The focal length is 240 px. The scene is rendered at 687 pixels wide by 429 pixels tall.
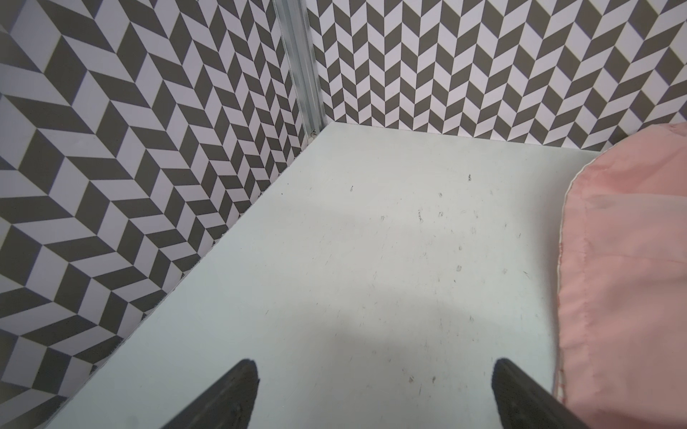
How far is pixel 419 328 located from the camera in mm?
200

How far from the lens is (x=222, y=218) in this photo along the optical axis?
349mm

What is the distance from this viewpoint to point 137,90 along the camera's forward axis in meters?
0.23

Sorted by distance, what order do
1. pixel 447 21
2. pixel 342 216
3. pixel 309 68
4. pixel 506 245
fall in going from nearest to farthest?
pixel 506 245
pixel 342 216
pixel 447 21
pixel 309 68

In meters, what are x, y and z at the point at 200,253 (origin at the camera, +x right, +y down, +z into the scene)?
(-0.230, 0.025, 0.327)

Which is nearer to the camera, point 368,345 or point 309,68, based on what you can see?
point 368,345

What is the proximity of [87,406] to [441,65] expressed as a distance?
555 mm

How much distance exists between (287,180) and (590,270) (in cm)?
36.5

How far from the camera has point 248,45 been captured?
0.33 m

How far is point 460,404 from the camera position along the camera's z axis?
16.2 cm

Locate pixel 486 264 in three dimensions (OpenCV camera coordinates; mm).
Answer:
(116, 27, 237)

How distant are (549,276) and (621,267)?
55mm

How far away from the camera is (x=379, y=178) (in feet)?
1.16

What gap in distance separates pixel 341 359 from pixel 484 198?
25.1cm

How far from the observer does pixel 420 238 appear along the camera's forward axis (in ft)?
0.87

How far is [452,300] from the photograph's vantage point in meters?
0.21

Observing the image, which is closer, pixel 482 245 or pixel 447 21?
pixel 482 245

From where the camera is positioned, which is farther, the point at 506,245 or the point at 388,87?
the point at 388,87

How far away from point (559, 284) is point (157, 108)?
42.3 cm

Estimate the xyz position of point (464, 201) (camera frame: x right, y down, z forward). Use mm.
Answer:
(123, -40, 307)

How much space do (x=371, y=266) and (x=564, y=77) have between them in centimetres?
40.4

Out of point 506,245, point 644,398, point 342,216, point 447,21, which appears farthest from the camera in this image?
point 447,21

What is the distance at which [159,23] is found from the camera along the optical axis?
23.6cm
